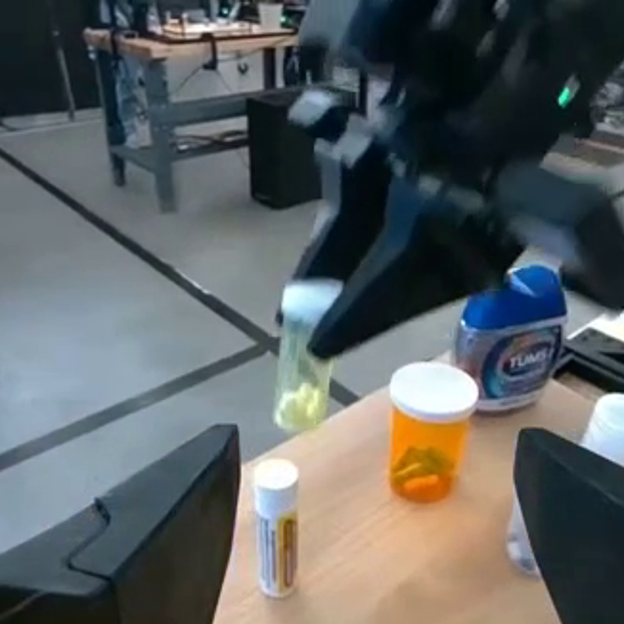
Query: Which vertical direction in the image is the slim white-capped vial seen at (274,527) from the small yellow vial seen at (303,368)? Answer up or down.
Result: Down
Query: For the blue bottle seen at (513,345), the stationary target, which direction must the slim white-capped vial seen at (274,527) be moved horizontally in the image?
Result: Right
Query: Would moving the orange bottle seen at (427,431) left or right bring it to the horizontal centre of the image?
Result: Left
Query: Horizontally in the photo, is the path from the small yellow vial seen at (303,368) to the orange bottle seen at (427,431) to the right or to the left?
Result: Right
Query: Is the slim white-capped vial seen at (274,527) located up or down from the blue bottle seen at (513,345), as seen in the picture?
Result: Down
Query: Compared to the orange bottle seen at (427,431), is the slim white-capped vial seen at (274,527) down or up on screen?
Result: Down
